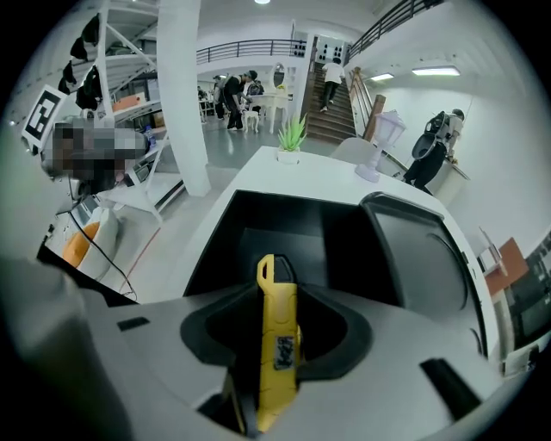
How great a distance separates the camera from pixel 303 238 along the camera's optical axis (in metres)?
0.153

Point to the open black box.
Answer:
[284, 228]

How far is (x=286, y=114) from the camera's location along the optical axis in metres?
2.320

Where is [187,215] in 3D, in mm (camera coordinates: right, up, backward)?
(-955, 45, -1197)

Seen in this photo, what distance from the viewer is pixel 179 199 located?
1.328 metres

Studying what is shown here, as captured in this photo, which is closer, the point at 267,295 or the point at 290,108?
the point at 267,295

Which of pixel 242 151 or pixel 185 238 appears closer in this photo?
pixel 185 238

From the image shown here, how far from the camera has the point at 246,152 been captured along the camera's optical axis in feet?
5.716

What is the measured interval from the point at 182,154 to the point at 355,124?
3628 mm

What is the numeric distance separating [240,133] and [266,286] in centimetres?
308.0

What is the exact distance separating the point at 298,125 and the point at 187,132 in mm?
1230

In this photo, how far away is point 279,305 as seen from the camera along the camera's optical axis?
0.094m

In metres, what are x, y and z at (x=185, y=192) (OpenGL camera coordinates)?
(-1.170, 0.348, -1.414)

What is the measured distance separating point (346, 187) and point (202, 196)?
156.4cm

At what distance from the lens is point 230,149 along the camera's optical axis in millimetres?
1784

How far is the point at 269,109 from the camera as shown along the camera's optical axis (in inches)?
90.65

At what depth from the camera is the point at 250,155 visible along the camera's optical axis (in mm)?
1664

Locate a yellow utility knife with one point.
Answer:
(277, 344)

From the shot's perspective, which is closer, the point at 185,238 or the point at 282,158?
the point at 282,158
